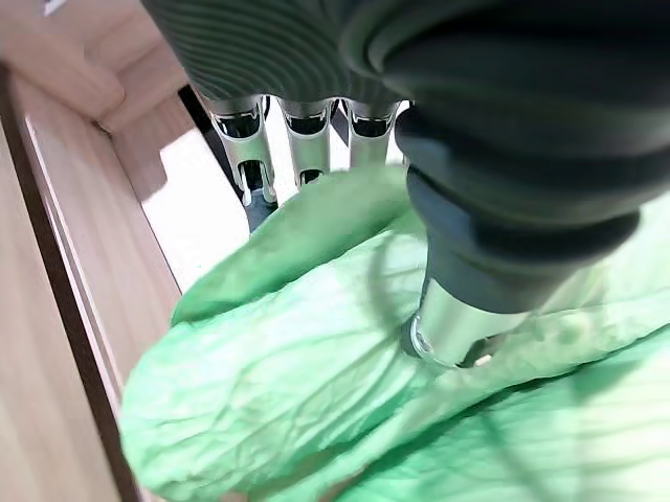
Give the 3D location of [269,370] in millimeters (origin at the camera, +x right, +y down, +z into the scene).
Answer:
(-24, 34, 111)

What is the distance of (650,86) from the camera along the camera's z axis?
37mm

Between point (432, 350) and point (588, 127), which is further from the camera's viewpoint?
point (432, 350)

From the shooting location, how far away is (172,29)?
68 mm

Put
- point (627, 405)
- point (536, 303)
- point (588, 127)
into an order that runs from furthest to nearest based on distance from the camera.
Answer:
point (627, 405)
point (536, 303)
point (588, 127)

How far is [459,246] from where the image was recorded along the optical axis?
0.208 feet

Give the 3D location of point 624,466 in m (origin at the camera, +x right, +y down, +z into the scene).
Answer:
(0.072, 0.050, 0.083)

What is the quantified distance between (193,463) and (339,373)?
0.180 ft

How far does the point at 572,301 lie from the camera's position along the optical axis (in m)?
0.11

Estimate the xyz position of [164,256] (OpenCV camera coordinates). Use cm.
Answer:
(-10.0, -0.8, 18.8)

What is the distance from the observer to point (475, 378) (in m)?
0.11

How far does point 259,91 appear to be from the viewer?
8.9cm

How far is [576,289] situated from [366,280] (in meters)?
0.07

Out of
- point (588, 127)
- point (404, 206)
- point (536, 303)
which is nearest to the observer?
point (588, 127)

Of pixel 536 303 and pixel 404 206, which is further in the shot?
pixel 404 206

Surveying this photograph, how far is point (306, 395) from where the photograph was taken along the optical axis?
0.11 meters

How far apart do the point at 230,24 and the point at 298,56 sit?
14 millimetres

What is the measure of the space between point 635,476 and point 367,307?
8.2cm

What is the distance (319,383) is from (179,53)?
3.95 inches

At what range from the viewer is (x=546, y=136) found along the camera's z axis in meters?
0.04

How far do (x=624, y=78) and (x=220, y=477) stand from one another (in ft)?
0.45

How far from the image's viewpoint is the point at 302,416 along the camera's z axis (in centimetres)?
11.1

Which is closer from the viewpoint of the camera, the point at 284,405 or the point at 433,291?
the point at 433,291
